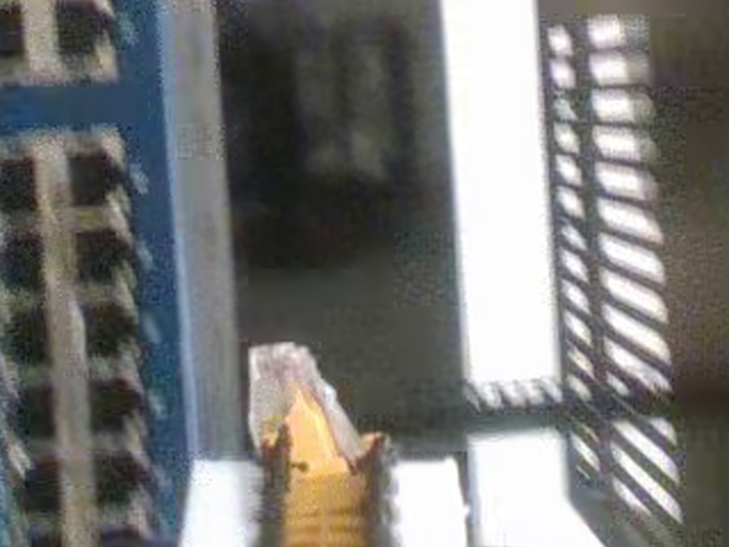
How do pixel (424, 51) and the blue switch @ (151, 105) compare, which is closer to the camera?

Of pixel (424, 51) and the blue switch @ (151, 105), the one in front from the camera's view is the blue switch @ (151, 105).

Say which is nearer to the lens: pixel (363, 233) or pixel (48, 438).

Between pixel (48, 438) and pixel (363, 233), the nearer to the camera turns out to be pixel (48, 438).

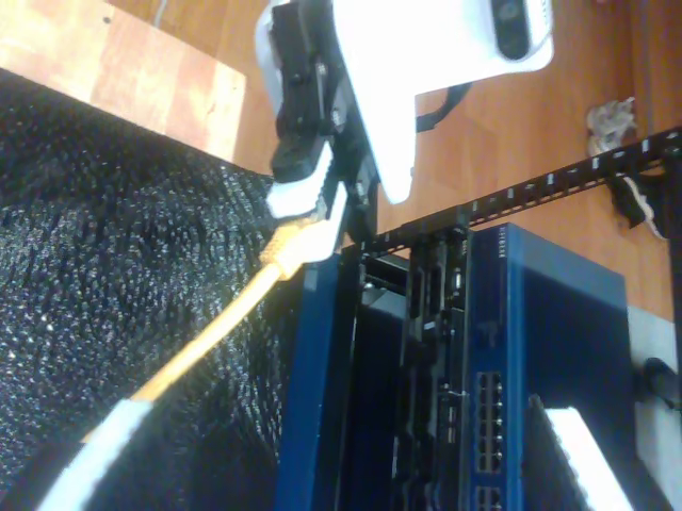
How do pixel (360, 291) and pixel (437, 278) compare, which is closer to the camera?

Of pixel (360, 291) and pixel (437, 278), the one in front from the camera's view is pixel (437, 278).

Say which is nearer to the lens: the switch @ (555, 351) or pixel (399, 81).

Between pixel (399, 81) and the switch @ (555, 351), the nearer to the camera turns out to be pixel (399, 81).

